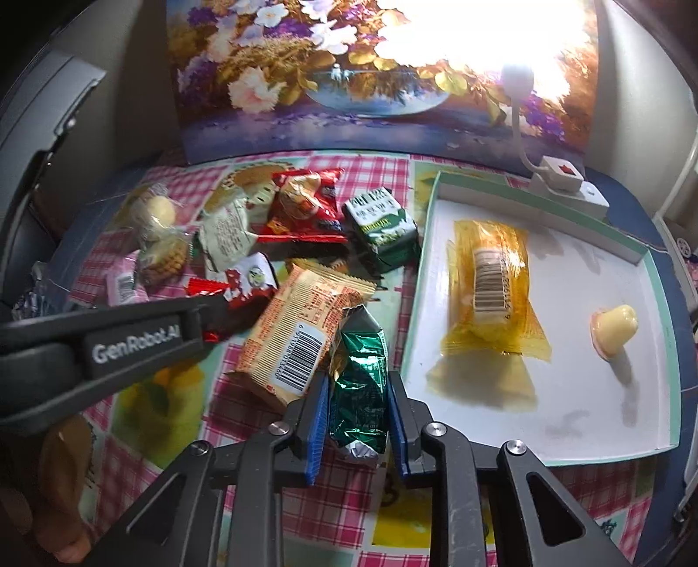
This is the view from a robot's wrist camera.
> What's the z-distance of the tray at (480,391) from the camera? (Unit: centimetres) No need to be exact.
16 cm.
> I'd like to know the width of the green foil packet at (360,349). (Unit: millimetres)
21 mm.
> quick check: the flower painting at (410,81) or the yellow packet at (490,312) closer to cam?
The yellow packet.
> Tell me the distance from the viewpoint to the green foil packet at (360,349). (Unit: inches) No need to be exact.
4 in.
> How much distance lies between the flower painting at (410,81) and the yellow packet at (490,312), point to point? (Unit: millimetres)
270 mm.
